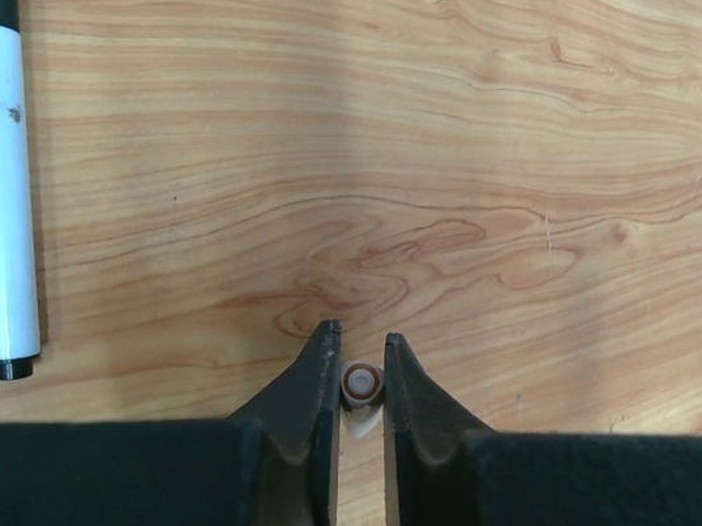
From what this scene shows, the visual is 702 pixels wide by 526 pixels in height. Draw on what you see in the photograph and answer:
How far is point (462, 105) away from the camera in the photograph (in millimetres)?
172

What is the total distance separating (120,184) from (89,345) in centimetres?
3.9

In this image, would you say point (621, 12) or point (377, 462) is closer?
point (377, 462)

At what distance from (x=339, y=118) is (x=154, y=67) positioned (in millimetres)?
51

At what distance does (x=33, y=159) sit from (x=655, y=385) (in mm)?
268

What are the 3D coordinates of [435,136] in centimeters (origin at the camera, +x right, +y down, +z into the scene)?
(2.8, -4.1, 16.8)

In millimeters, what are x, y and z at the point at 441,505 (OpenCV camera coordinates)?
(8, 20, 42)

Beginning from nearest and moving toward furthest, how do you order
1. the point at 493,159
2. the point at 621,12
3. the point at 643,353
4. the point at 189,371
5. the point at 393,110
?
the point at 189,371 → the point at 393,110 → the point at 493,159 → the point at 621,12 → the point at 643,353

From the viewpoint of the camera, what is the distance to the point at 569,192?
20.2cm

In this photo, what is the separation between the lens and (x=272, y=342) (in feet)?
0.472

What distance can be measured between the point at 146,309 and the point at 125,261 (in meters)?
0.013

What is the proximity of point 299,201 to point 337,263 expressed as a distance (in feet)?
0.070

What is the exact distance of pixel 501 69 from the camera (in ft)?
0.592

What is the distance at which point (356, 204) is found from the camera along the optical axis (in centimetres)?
15.5

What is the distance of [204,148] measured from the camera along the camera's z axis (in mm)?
132

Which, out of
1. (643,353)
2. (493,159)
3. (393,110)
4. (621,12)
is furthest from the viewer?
(643,353)

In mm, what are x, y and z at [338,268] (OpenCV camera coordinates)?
(-4, 2, 153)

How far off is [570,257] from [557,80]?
0.228ft

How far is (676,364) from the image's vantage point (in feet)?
0.823

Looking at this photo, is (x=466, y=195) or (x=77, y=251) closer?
(x=77, y=251)

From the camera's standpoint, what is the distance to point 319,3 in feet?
0.476

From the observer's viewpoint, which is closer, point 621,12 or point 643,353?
point 621,12

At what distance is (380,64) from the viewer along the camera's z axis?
0.511 ft
